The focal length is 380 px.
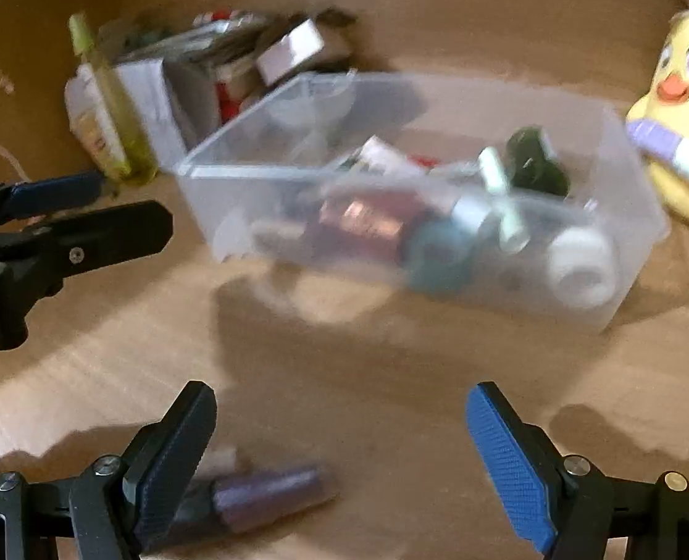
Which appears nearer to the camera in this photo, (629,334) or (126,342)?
(629,334)

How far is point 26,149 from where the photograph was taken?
13.48 inches

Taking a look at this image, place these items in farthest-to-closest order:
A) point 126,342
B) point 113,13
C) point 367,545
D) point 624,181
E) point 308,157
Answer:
point 113,13
point 308,157
point 126,342
point 624,181
point 367,545

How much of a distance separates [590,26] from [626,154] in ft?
0.63

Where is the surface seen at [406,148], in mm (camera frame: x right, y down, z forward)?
(54, -114, 314)

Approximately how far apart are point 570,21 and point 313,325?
0.35 m

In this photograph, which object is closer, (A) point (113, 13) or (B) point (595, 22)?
(B) point (595, 22)

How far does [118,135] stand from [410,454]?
0.40 metres

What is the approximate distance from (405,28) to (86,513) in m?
0.42

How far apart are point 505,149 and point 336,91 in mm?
149

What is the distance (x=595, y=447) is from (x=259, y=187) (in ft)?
0.69

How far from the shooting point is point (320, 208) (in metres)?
0.19

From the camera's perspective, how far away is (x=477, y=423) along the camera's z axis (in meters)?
0.10

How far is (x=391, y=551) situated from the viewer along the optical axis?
0.392ft

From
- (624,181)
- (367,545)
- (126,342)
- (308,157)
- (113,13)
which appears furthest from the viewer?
(113,13)

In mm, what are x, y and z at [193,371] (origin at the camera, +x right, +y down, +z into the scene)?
(-84, 50, 196)

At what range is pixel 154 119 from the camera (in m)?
0.33

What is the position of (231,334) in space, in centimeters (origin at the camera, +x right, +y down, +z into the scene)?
(-6.5, 3.1, 21.1)

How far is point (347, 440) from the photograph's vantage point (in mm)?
157

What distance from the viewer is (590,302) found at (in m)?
0.16

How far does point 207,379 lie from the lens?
0.627 feet

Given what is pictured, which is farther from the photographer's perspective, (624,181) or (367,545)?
(624,181)

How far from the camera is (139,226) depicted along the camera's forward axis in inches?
4.50
